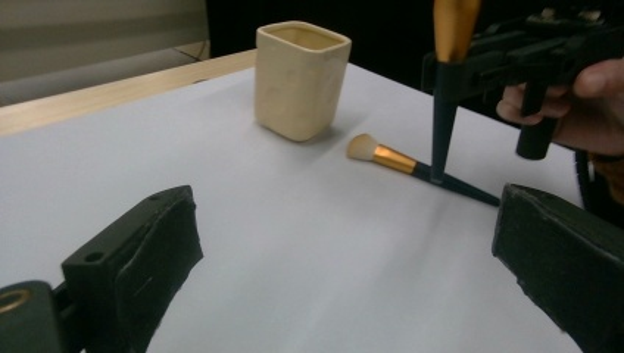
Input: Locate the cup with one point.
Output: (x=300, y=77)
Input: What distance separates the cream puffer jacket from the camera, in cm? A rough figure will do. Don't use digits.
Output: No cream puffer jacket visible
